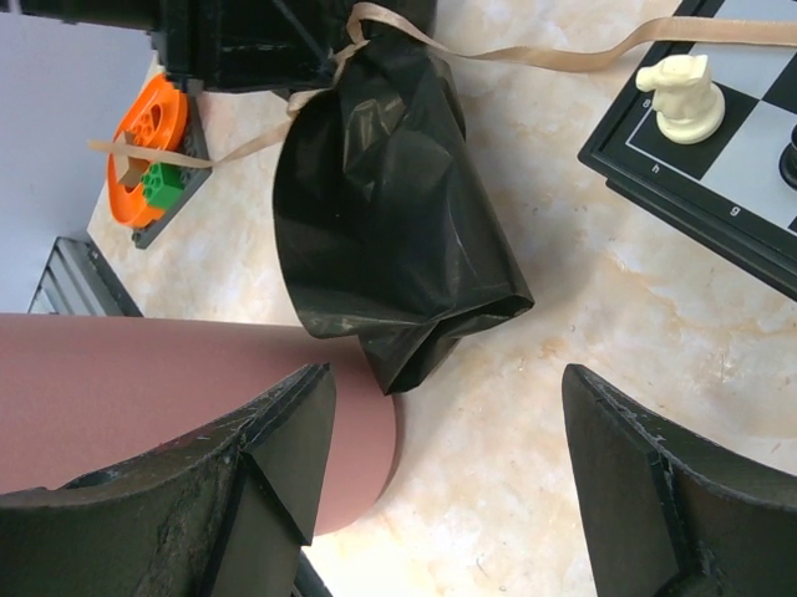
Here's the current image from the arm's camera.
> A mislabeled point sits on the vase @ (118, 398) although it was supposed to mark the ribbon @ (529, 52). Is the mistake an offset to the left or right?
left
> From the camera's view, which side of the ribbon @ (529, 52) should you push, left or right, to slide it away from the vase @ (118, 398)?
left
> Suppose you skip the vase @ (118, 398) except when it is farther from the camera than the ribbon @ (529, 52). Do you skip the vase @ (118, 398)?
yes
> If the left and right halves of the photo were swapped, would the part of the chessboard @ (741, 238) end up in the right half?
no
